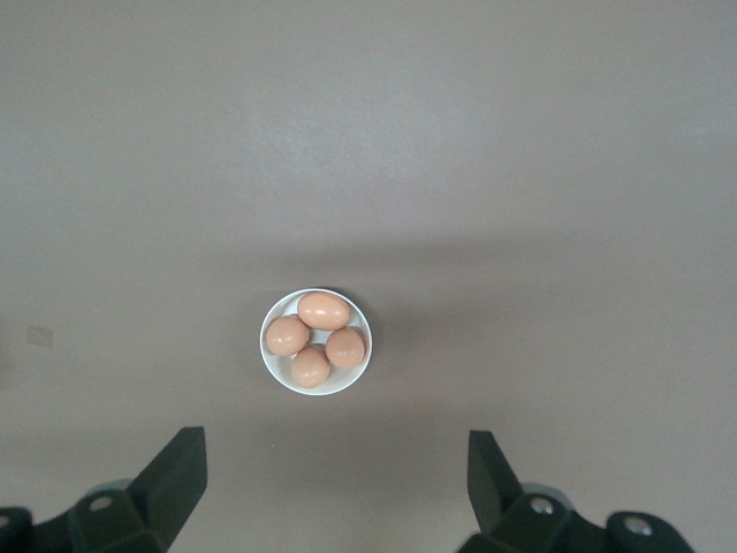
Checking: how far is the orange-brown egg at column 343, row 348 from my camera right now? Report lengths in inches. Around 18.6 in.
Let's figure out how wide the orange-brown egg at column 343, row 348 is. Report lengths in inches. 1.6 in wide.
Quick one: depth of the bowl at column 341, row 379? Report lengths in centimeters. Looks like 48.5 cm.
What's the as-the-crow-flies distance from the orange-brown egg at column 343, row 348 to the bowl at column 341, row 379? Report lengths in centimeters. About 3.9 cm, straight-line.
